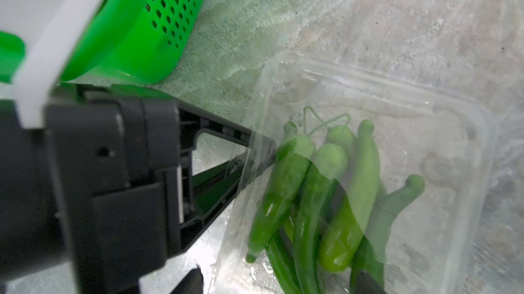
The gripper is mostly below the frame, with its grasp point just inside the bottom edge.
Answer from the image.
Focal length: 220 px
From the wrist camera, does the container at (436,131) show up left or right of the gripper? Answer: To grasp the container at (436,131), the jaws have to slide right.
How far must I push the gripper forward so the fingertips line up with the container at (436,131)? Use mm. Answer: The approach-axis offset between the TCP and the container at (436,131) is 109 millimeters.
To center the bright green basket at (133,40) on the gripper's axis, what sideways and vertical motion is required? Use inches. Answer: The in-plane displacement from the gripper axis to the bright green basket at (133,40) amounts to 3.8 inches to the left and 3.3 inches up.
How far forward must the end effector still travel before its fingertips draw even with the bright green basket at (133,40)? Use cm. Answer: The axial distance from the jaws to the bright green basket at (133,40) is 9.4 centimeters.
